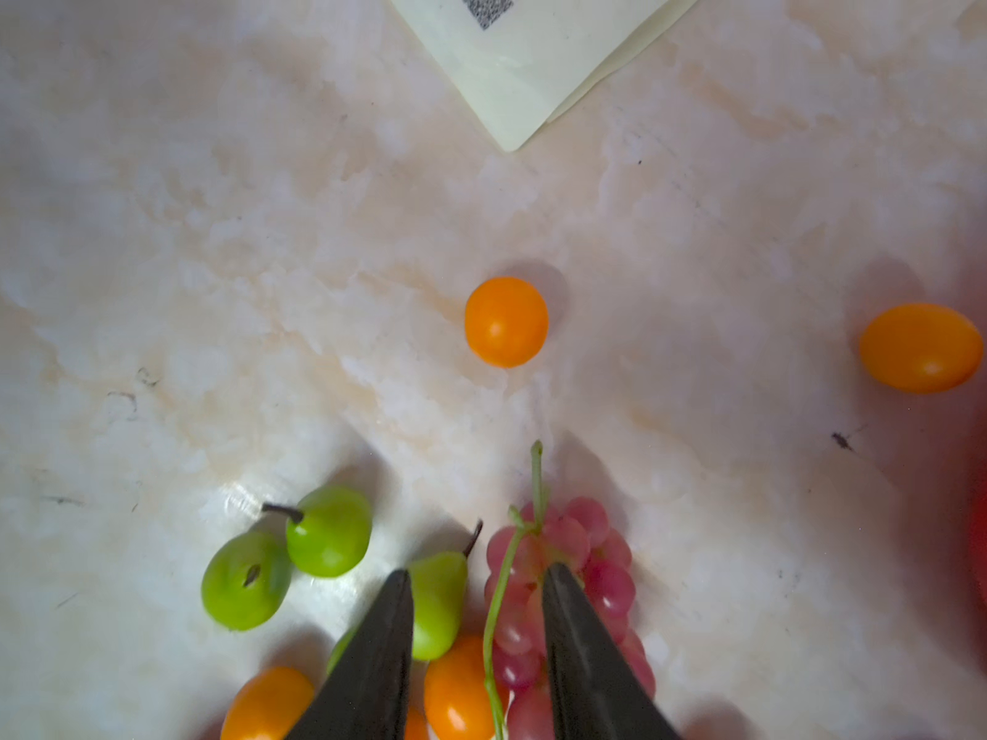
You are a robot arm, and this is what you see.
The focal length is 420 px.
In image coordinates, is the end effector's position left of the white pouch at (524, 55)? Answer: yes
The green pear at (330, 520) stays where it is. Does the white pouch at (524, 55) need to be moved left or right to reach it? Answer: left
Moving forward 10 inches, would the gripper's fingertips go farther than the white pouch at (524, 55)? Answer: yes
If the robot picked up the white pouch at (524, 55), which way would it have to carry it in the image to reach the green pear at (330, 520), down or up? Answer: down
